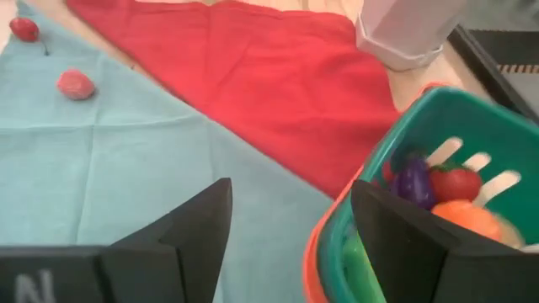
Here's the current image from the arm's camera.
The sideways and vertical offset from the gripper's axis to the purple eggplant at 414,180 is 4.8 in to the right and 2.3 in down.
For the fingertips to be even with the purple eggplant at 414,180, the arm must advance 5.0 in.
